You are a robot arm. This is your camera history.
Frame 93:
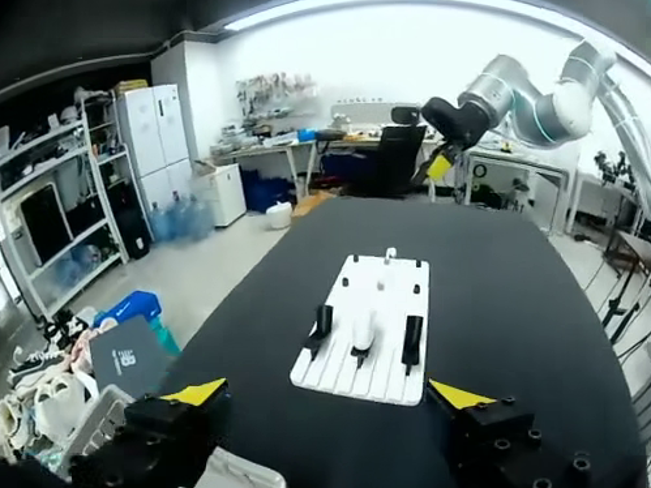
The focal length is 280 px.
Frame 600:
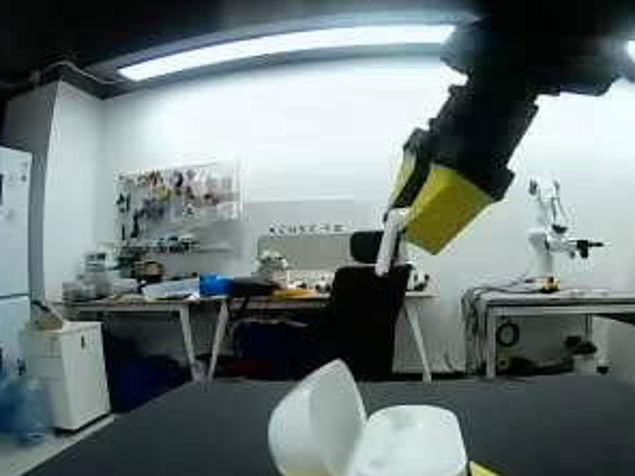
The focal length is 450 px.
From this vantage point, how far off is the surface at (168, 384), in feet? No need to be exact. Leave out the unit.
9
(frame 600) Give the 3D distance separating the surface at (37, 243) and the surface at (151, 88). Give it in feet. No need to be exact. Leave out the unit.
5
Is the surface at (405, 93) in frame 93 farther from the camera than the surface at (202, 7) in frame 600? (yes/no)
no
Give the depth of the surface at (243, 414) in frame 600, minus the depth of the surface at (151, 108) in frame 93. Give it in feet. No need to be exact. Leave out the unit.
-7
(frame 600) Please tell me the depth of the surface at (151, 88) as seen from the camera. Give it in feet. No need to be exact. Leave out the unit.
12
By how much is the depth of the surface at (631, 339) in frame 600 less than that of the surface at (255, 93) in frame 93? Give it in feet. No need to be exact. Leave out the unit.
3
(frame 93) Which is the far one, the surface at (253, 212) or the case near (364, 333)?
surface at (253, 212)
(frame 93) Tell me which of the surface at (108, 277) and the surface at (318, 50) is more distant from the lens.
surface at (318, 50)
